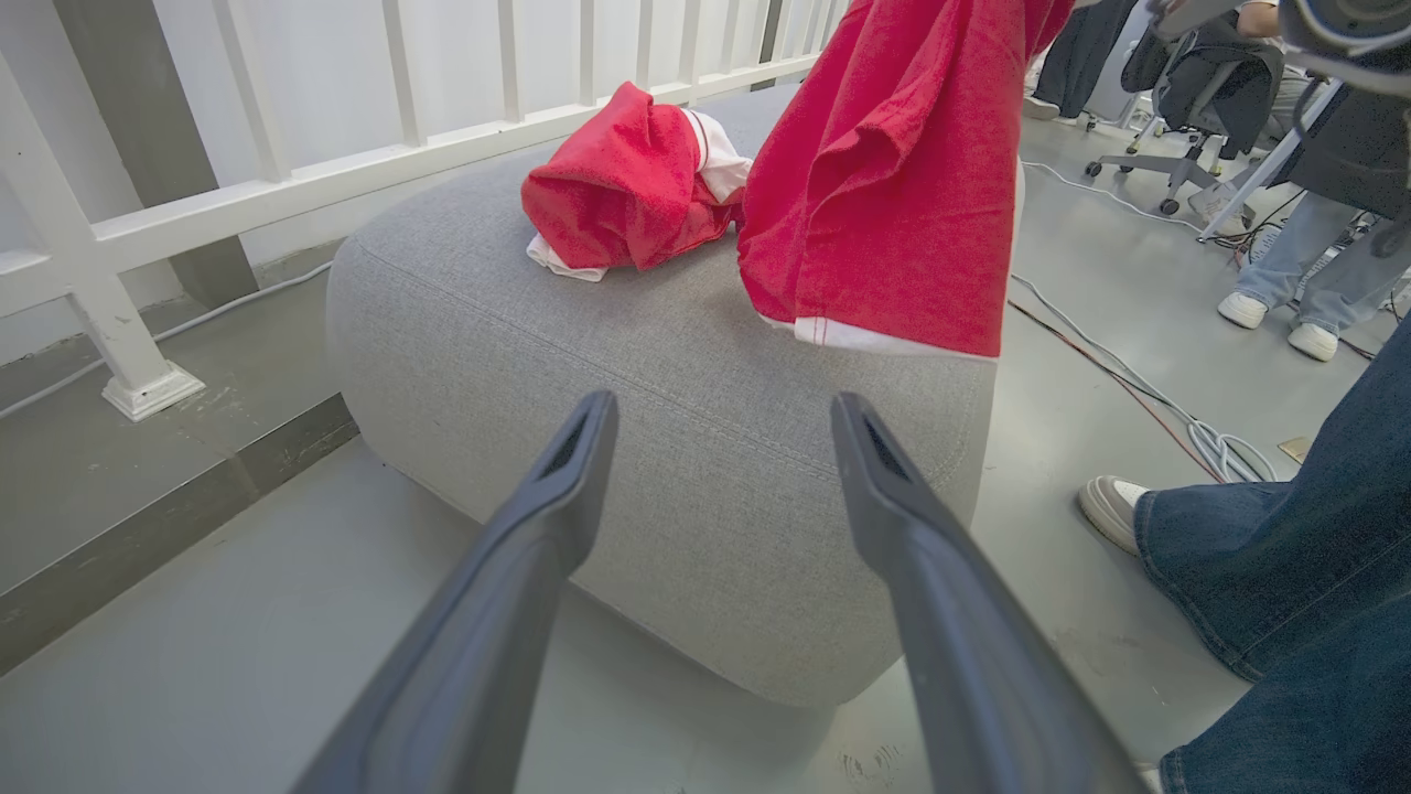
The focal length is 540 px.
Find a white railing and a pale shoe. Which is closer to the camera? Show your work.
White railing: at (277, 188), depth ≈ 59.5 cm
Pale shoe: at (1108, 512), depth ≈ 72.0 cm
Depths: 59.5 < 72.0
Closer: white railing
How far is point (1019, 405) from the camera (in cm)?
94.2
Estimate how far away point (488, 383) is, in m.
0.37
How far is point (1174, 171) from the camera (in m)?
2.24
